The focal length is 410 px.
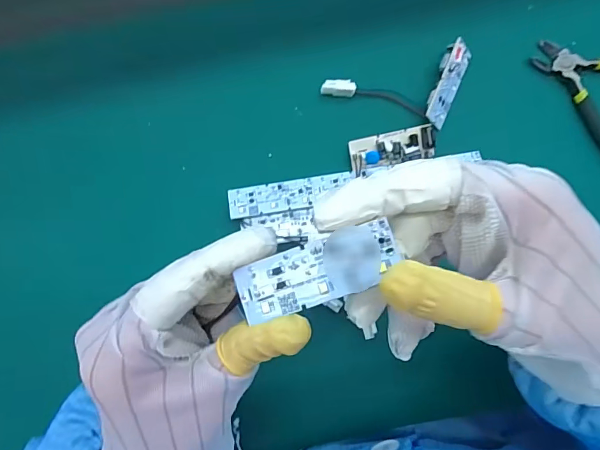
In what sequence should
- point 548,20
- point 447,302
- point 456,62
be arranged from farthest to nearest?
point 548,20 → point 456,62 → point 447,302

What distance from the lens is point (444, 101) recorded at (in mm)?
322

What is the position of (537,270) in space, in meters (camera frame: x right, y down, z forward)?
(0.082, 0.016, 0.146)

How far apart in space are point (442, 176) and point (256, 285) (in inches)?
3.21

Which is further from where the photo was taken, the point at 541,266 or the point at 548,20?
the point at 548,20

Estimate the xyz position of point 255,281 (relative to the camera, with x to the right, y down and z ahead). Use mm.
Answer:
(-18, 22, 163)

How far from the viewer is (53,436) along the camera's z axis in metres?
0.238

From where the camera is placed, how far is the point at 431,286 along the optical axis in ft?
0.467

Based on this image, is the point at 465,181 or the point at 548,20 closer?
the point at 465,181

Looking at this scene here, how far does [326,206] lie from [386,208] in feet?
0.075

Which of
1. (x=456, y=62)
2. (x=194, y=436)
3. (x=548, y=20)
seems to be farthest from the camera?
(x=548, y=20)

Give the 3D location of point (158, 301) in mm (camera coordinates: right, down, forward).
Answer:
(-52, 28, 151)

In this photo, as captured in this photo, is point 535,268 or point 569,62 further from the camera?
point 569,62

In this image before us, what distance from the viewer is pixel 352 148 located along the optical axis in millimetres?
321

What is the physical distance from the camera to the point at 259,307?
0.530ft

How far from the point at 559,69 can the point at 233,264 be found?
31.2 cm

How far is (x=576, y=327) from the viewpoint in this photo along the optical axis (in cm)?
14.6

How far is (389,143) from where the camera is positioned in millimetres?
318

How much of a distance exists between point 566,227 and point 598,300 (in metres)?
0.029

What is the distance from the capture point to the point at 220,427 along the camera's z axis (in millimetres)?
174

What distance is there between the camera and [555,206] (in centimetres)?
14.8

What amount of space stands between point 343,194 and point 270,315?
0.182ft

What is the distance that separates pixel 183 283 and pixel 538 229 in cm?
12.9
